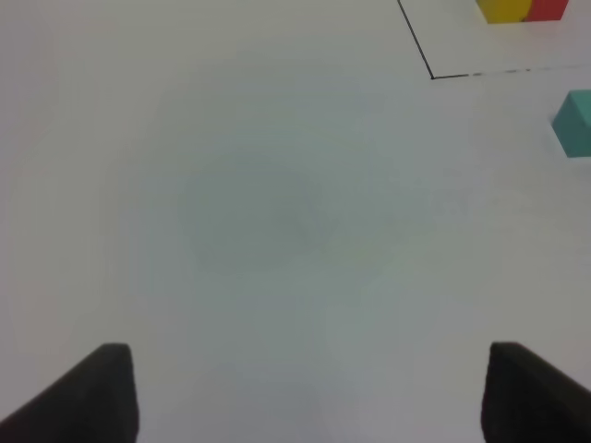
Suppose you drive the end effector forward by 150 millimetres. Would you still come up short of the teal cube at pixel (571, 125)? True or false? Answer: true
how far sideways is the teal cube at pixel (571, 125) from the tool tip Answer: right 22.1 centimetres
